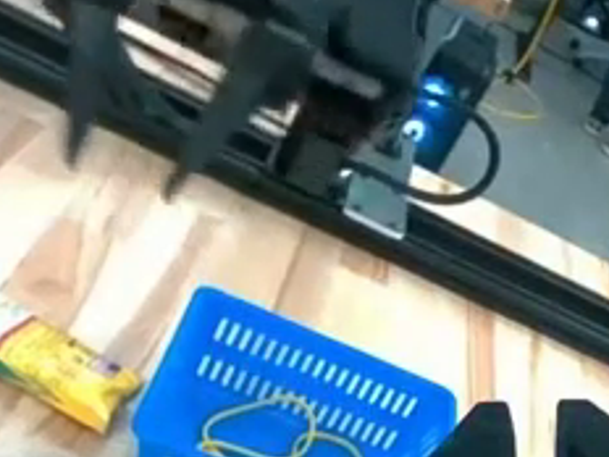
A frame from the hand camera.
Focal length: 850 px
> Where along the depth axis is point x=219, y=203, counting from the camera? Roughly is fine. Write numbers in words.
Sixty-three centimetres
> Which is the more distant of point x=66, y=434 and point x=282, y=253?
Point x=282, y=253
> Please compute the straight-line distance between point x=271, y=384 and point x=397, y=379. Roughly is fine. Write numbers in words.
Seven centimetres
